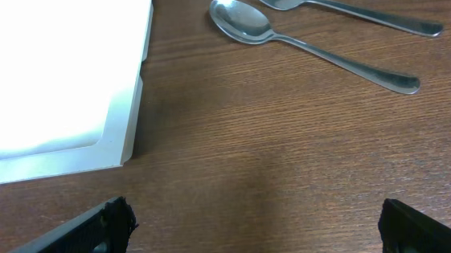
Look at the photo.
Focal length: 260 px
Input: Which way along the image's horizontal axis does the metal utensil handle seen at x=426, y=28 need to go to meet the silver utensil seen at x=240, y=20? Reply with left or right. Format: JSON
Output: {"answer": "left"}
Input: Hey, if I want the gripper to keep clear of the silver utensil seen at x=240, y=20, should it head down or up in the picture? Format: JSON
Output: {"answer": "down"}
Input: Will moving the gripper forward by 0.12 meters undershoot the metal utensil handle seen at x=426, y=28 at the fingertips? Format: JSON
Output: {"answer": true}
